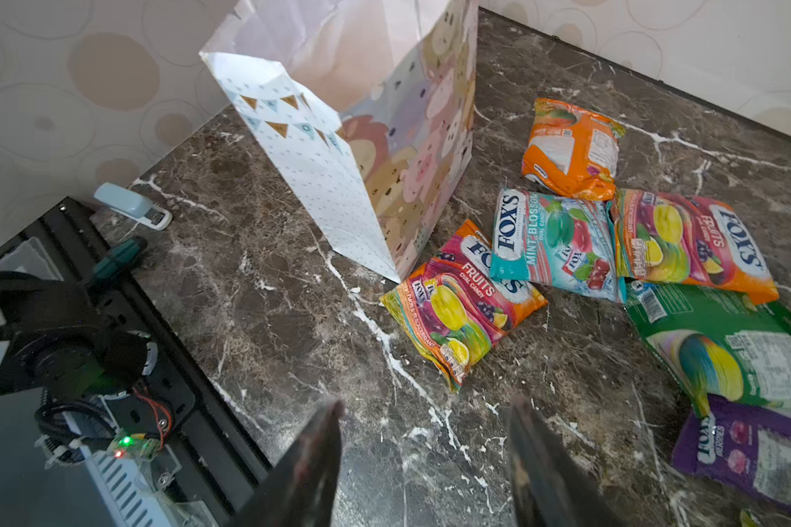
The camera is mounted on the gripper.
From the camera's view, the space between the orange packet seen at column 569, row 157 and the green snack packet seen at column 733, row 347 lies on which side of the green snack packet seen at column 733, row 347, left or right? left
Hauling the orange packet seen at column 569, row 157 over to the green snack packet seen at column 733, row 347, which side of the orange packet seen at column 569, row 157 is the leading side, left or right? right
